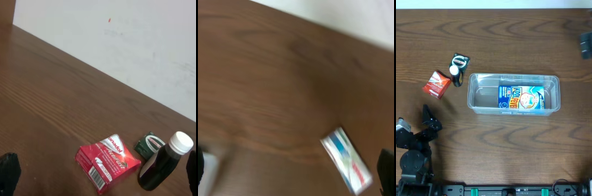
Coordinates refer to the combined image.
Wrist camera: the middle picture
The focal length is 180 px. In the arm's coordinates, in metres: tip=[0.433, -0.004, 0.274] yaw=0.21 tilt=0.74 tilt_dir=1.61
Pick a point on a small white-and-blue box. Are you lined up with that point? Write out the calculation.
Small white-and-blue box: at (346, 160)
Where the gripper would land if it went straight down: (268, 153)
Gap right in the picture: about 0.167 m
Gap up in the picture: about -0.012 m
Picture right, in the arm's axes = (cos(yaw), sin(yaw)) = (cos(0.21), sin(0.21)) = (0.978, 0.208)
Picture up, in the arm's axes = (-sin(yaw), cos(yaw)) = (-0.208, 0.978)
Move = gap right * picture right + gap up * picture up = 0.167 * (0.978, 0.208) + (-0.012) * (-0.208, 0.978) = (0.166, 0.023) m
Target = tip + move = (0.433, -0.004) + (0.166, 0.023) = (0.599, 0.019) m
Length of the move = sqrt(0.166^2 + 0.023^2) = 0.168 m
Lined up (within 0.02 m)? 0.168 >= 0.02, so no
